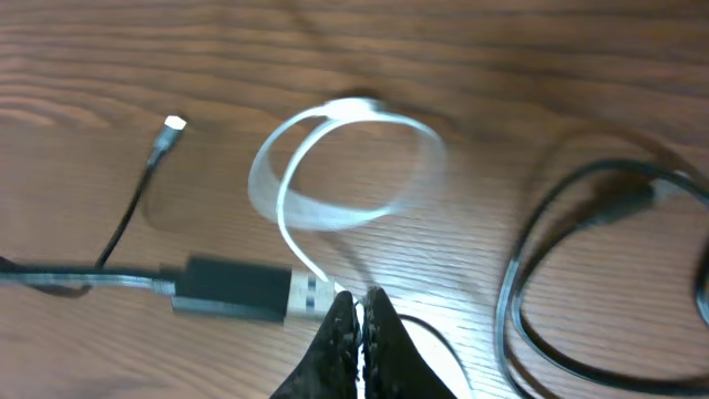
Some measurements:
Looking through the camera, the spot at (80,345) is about 28.7 centimeters away.
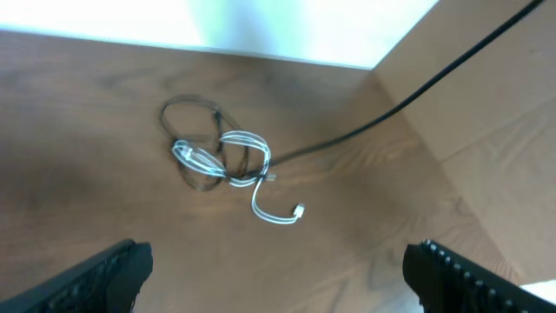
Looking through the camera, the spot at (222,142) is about 49.8 centimeters away.
